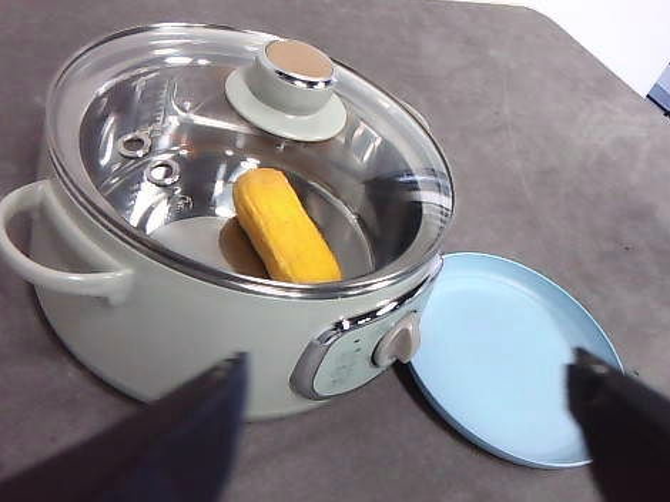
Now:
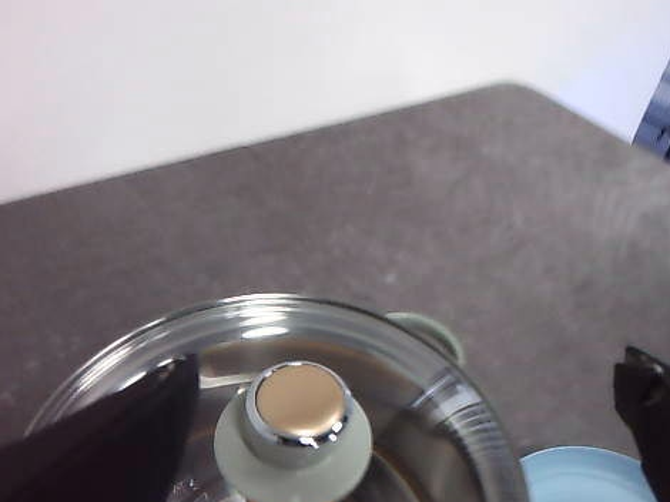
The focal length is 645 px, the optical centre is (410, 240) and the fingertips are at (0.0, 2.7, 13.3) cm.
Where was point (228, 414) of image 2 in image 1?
[240, 69]
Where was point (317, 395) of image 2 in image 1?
[311, 65]
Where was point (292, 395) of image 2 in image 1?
[293, 58]
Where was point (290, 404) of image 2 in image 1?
[291, 61]
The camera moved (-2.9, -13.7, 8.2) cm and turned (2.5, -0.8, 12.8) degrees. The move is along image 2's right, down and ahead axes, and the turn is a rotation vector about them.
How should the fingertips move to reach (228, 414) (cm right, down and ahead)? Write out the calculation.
Same point in image 1: (240, 69)
Lens distortion: small
Without the rotation = (240, 69) rotated by (-2.5, 0.8, -12.8) degrees = (221, 139)
Disparity in y = 139 - 414 = -275 px
Pixels from centre = 139 - 240 = -101 px
Depth = (focal length * move down - pixels from centre * move ahead) / disparity = (645 * (-13.7) - (-101) * 8.2) / (-275) = (-8836.5 - (-828.2)) / (-275) = -8008.3 / (-275) = 29.1 cm
Right of the camera = (x - centre x) * depth / focal length = (228 - 410) * 29.1 / 645 = -8.2 cm
Down from the camera = (y - centre y) * depth / focal length = (414 - 240) * 29.1 / 645 = 7.9 cm
From the fingertips = (right, down, depth) - fingertips = (-8.2, 7.9, 29.1) - (0.0, 2.7, 13.3) = (-8.2, 5.2, 15.8) cm
Would the fingertips close on that exact spot? no
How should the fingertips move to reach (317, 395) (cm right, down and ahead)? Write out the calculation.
Same point in image 1: (311, 65)
Lens distortion: small
Without the rotation = (311, 65) rotated by (-2.5, 0.8, -12.8) degrees = (288, 120)
Disparity in y = 120 - 395 = -275 px
Pixels from centre = 120 - 240 = -120 px
Depth = (focal length * move down - pixels from centre * move ahead) / disparity = (645 * (-13.7) - (-120) * 8.2) / (-275) = (-8836.5 - (-984)) / (-275) = -7852.5 / (-275) = 28.6 cm
Right of the camera = (x - centre x) * depth / focal length = (317 - 410) * 28.6 / 645 = -4.1 cm
Down from the camera = (y - centre y) * depth / focal length = (395 - 240) * 28.6 / 645 = 6.9 cm
From the fingertips = (right, down, depth) - fingertips = (-4.1, 6.9, 28.6) - (0.0, 2.7, 13.3) = (-4.1, 4.2, 15.3) cm
Would the fingertips close on that exact spot? no
